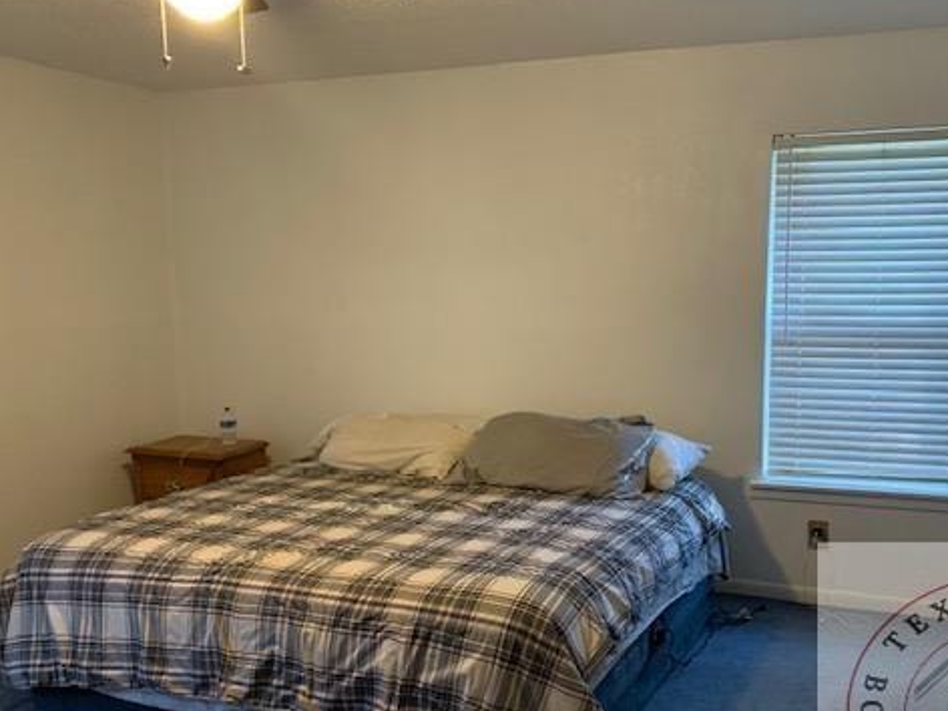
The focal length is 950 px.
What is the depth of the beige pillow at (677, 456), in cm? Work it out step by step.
Edge pixels: (647, 457), (706, 457)
Actual span ≈ 22.3 cm
Span in pixels = 706 − 647 = 59 px
Depth = focal length × actual span / span in pixels = 950 × 22.3 / 59 = 359.1 cm
